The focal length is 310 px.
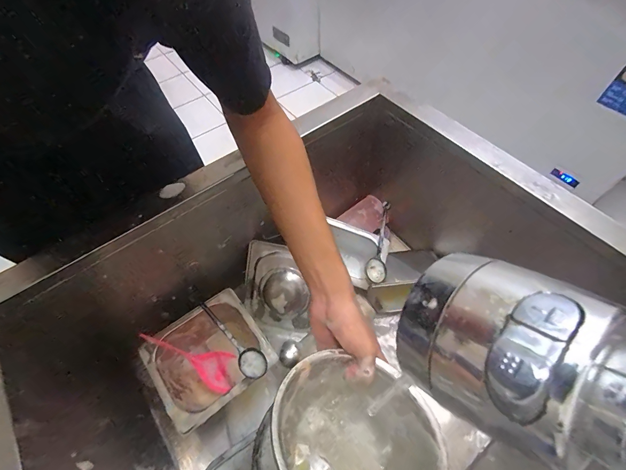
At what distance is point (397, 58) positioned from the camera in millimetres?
1888

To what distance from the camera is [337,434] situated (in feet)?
1.249

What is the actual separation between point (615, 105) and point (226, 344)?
136.4 cm

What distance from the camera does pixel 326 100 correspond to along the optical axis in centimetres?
218.7

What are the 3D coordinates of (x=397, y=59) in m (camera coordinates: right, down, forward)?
(0.509, -1.062, 1.892)

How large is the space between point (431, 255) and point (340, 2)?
6.295ft

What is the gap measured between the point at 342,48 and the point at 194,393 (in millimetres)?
2166

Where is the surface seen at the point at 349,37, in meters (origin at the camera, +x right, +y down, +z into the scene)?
(0.233, -1.261, 1.992)

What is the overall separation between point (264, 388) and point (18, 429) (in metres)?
0.350

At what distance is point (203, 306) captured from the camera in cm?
55.7

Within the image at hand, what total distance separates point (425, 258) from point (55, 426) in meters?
0.594

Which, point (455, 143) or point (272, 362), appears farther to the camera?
point (272, 362)

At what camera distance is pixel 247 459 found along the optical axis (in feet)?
1.655

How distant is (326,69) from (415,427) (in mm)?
2255

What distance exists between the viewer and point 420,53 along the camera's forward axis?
1.759 meters

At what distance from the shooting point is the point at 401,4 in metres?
1.664

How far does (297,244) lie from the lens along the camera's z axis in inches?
15.55

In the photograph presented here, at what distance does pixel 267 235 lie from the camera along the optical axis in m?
0.589

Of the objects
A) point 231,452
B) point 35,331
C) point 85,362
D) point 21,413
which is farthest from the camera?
point 231,452

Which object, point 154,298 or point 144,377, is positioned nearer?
point 154,298

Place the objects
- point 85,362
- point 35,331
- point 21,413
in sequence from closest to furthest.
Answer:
point 21,413 < point 35,331 < point 85,362

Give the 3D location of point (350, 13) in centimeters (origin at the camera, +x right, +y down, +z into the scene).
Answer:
(22.7, -135.2, 190.8)

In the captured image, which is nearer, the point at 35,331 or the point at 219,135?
the point at 35,331
